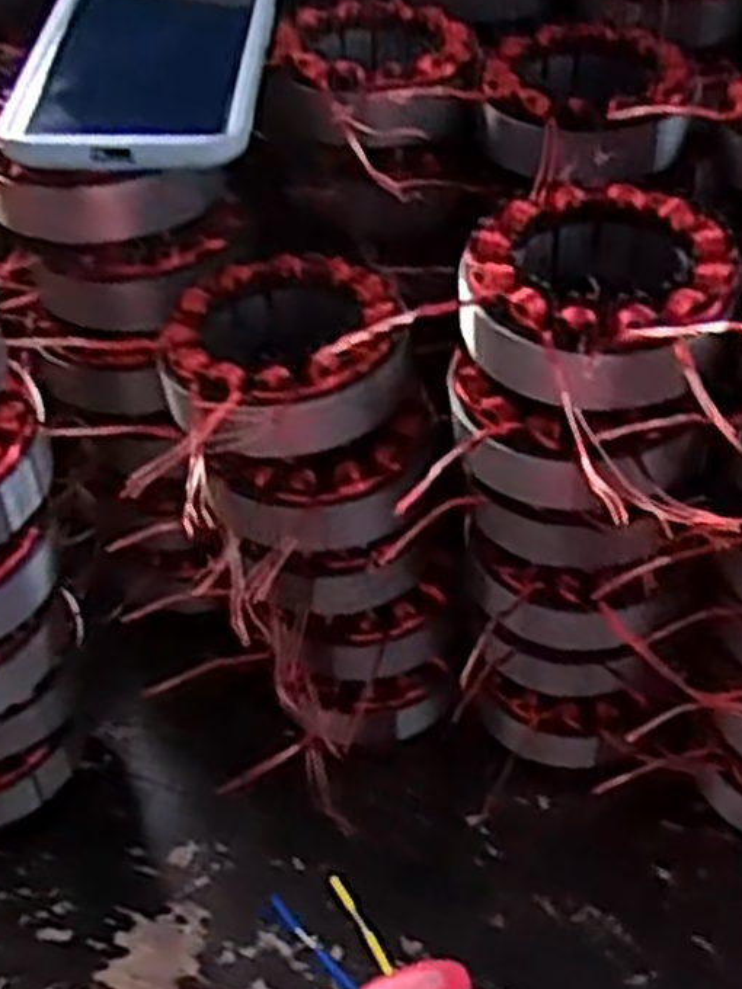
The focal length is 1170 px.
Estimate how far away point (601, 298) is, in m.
0.361
